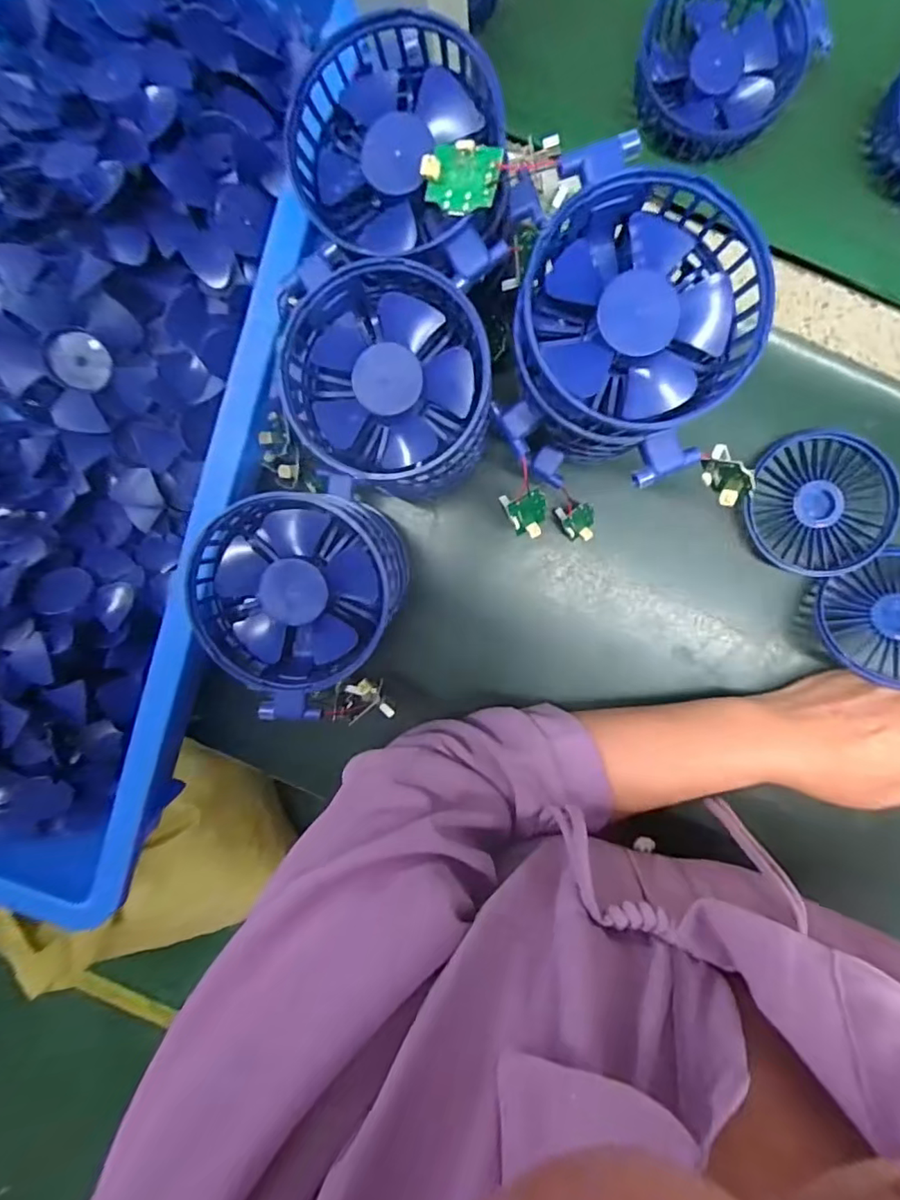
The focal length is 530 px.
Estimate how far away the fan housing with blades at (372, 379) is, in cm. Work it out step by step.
Edges: (397, 258), (397, 497)
Real span ≈ 11.4 cm
Span in pixels = 497 - 258 = 239 px
Depth = focal length * real span / span in pixels = 530 * 11.4 / 239 = 25.3 cm
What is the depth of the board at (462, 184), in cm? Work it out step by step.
Edges: (419, 170), (503, 170)
Real span ≈ 3.3 cm
Span in pixels = 503 - 419 = 84 px
Depth = focal length * real span / span in pixels = 530 * 3.3 / 84 = 20.8 cm
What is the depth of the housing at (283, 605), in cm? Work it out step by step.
Edges: (296, 492), (296, 720)
Real span ≈ 11.2 cm
Span in pixels = 720 - 492 = 228 px
Depth = focal length * real span / span in pixels = 530 * 11.2 / 228 = 26.0 cm
